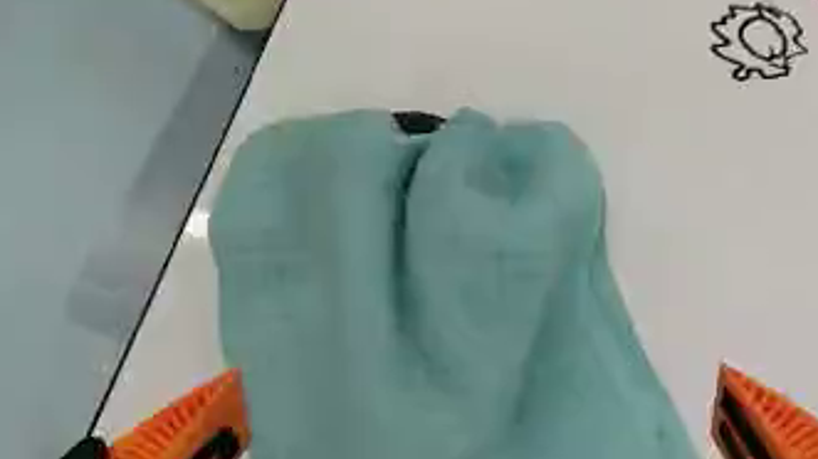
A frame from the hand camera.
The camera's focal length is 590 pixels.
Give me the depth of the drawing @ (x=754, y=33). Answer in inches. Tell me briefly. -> Relative to the camera, the drawing @ (x=754, y=33) sits at a depth of 12 in.
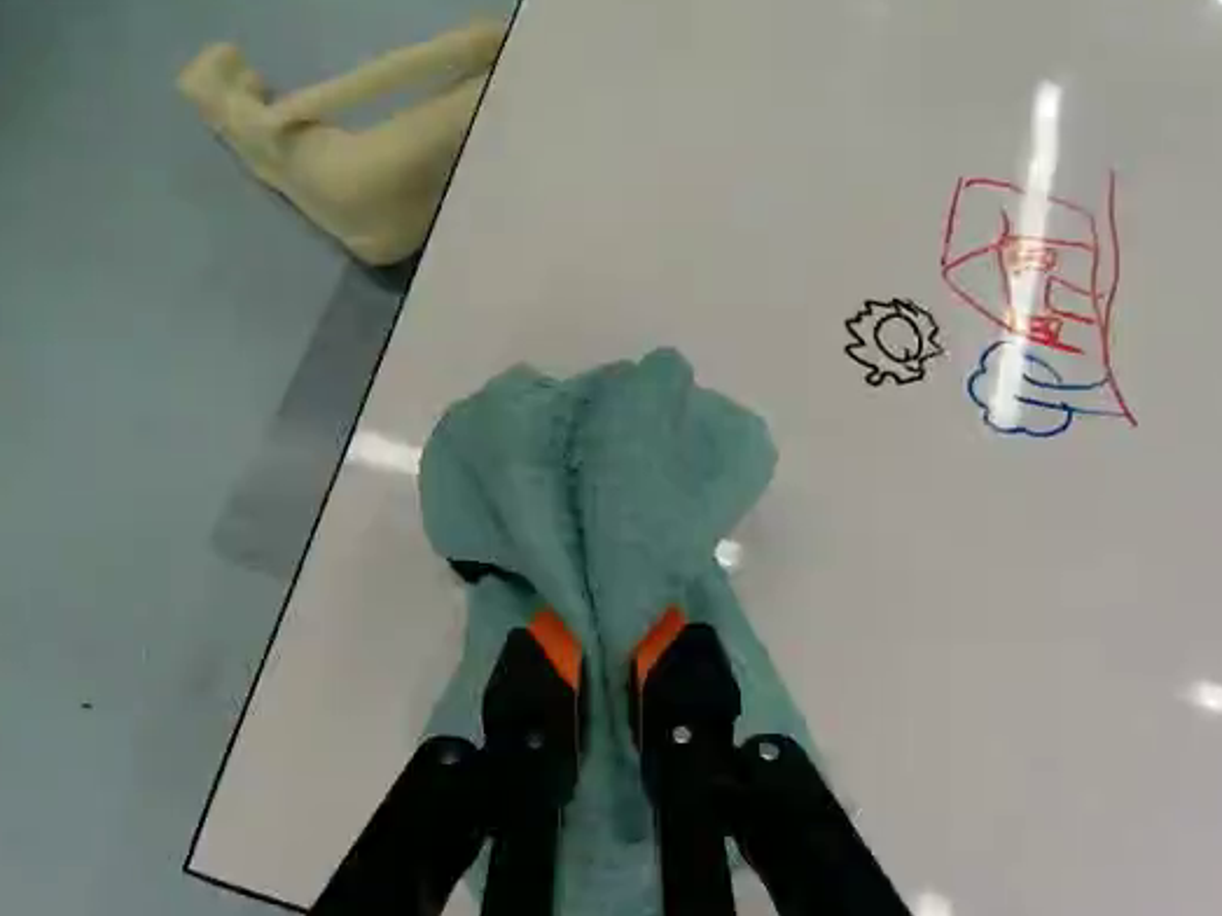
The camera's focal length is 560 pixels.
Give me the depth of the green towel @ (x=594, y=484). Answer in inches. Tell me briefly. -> Relative to the camera, the green towel @ (x=594, y=484) sits at a depth of 7 in.
